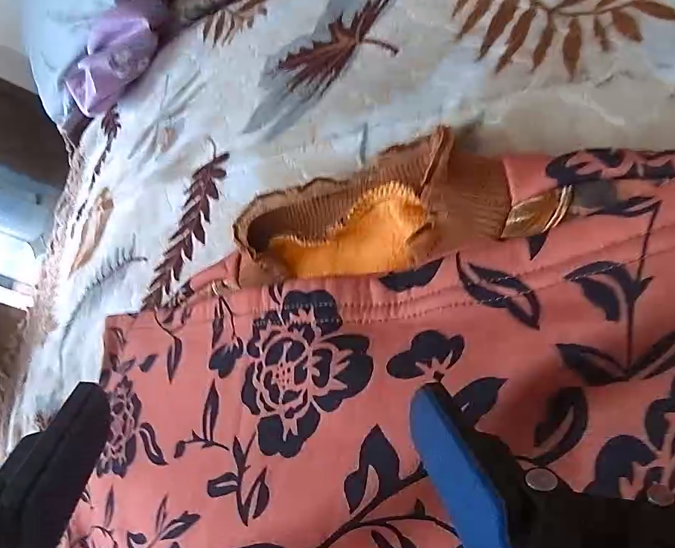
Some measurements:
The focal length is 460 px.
> depth of the spot at 384,285
About 18.7 cm from the camera.
> Nearer to camera: the spot at 382,404, or the spot at 153,73?
The spot at 382,404 is closer to the camera.
> Is it the spot at 24,172 or the spot at 511,424 that's closer to the camera?
That's the spot at 511,424.
> How far back from the lens is the spot at 519,120?
Depth: 17.9 cm.
